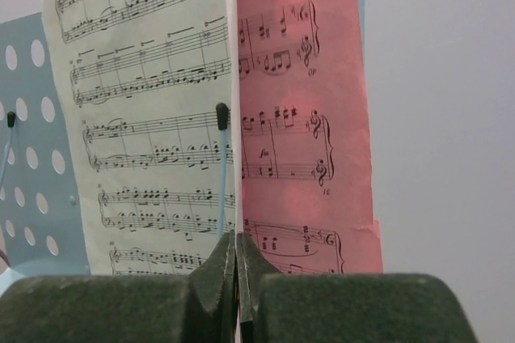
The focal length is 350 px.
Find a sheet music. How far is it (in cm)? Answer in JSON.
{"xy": [307, 209], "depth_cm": 16.2}
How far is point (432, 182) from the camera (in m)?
0.489
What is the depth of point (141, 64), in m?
0.197
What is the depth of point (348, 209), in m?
0.152
